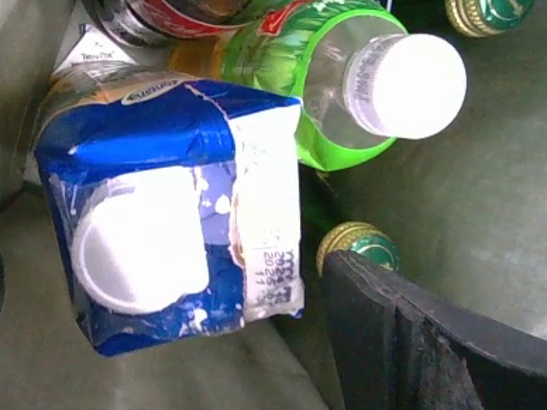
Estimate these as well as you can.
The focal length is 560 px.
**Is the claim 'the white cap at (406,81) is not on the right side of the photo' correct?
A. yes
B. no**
B.

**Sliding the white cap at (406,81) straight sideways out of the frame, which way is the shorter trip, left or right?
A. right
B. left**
A.

